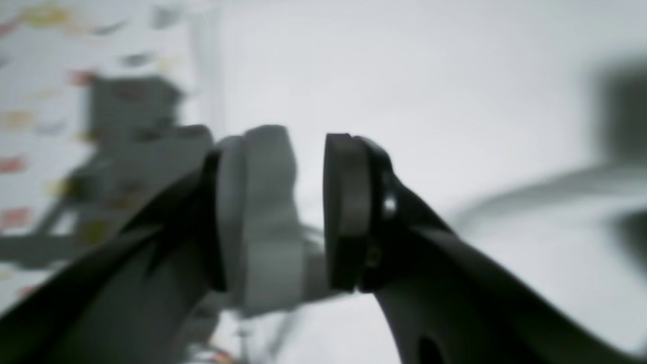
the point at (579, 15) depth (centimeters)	20
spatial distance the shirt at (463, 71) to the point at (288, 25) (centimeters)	9
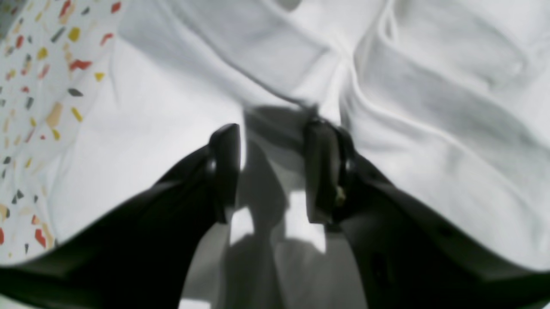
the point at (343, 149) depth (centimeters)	8
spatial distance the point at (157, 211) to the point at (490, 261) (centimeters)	8
